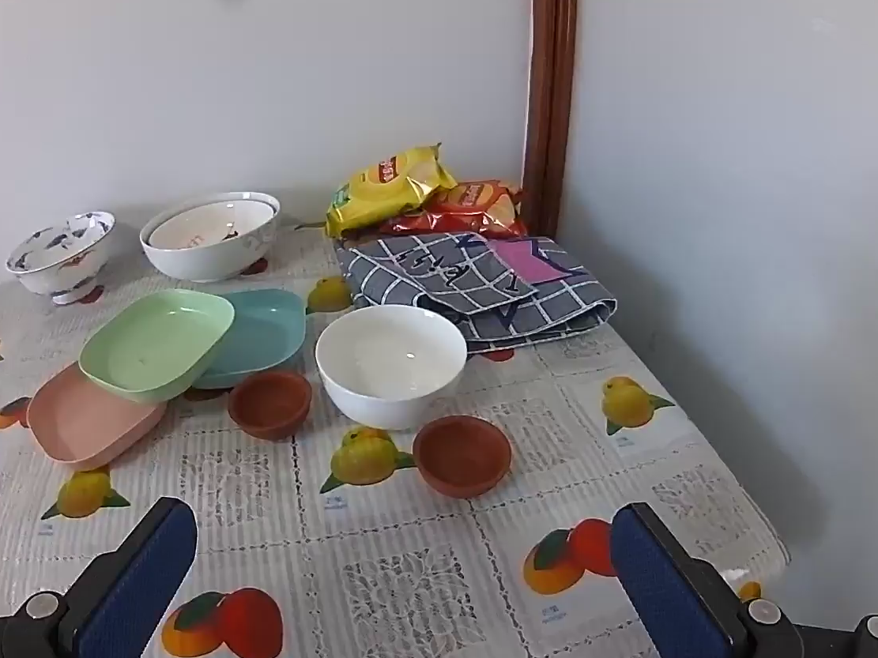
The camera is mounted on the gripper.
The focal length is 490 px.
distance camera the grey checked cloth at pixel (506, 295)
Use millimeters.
Estimated at 506 millimeters.
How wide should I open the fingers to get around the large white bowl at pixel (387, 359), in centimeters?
Around 11.6 centimeters across.
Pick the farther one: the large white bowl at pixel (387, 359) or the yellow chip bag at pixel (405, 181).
Probably the yellow chip bag.
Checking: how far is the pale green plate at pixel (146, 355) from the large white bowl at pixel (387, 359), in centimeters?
I get 23.6 centimeters.
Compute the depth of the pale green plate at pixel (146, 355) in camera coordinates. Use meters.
Approximately 0.428 meters.
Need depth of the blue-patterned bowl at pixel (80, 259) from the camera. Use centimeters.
Roughly 51.5 centimeters.
